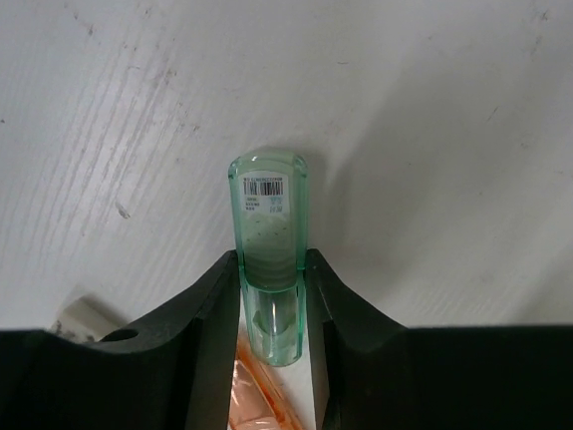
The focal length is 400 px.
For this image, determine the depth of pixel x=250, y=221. roughly 13.2 centimetres
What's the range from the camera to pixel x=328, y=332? roughly 7.6 centimetres
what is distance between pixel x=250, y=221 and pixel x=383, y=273 roughly 5.6 centimetres
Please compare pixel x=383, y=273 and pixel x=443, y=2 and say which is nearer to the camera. pixel x=443, y=2
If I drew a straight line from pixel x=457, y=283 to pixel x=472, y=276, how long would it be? roughly 0.6 centimetres
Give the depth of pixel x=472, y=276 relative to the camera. roughly 14.8 centimetres
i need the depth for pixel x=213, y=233 roughly 15.2 centimetres
